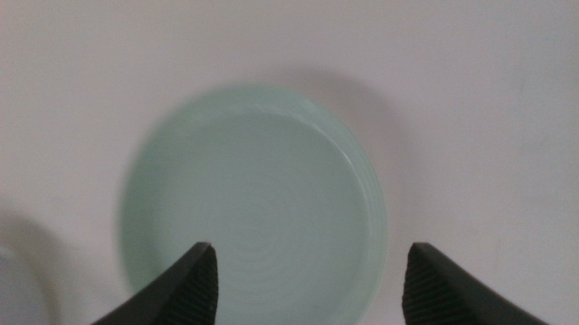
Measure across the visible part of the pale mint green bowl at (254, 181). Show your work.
Actual size ≈ 18.2 cm
Opposite edges: (122, 205), (384, 205)
Size in pixels = 384 − 122 = 262 px
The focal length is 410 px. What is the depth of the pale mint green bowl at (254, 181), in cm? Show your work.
Depth = focal length × actual size ÷ size in pixels = 410 × 18.2 ÷ 262 = 28.5 cm
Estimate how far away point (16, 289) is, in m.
0.33
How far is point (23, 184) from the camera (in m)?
0.34
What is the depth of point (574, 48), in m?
0.23
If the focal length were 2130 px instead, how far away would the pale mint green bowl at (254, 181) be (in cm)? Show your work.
Depth = focal length × actual size ÷ size in pixels = 2130 × 18.2 ÷ 262 = 148.0 cm
